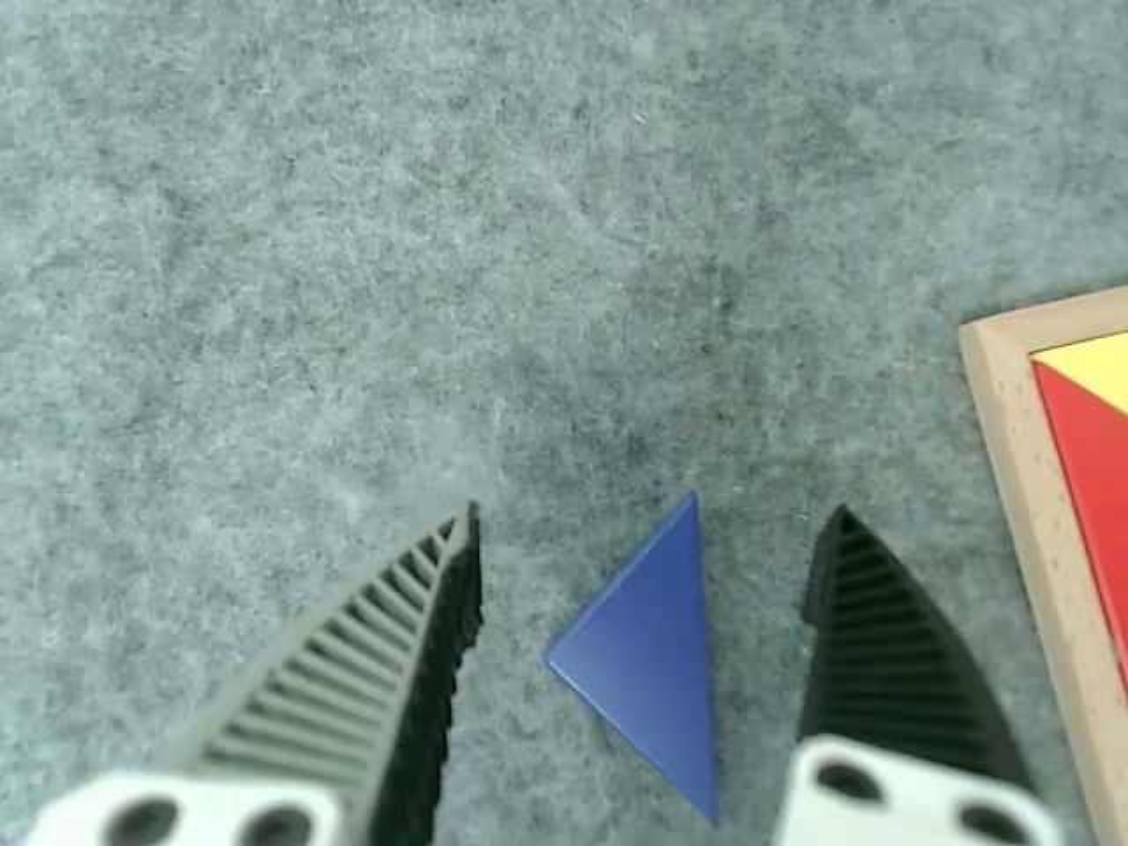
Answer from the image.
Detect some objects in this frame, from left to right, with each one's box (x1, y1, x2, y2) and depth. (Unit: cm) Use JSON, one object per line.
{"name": "blue triangle block", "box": [546, 494, 719, 825], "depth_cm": 16.5}
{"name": "wooden puzzle tray", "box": [961, 287, 1128, 846], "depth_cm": 17.4}
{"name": "red puzzle piece", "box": [1033, 363, 1128, 689], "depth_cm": 17.3}
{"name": "yellow puzzle piece", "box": [1033, 333, 1128, 414], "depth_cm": 17.5}

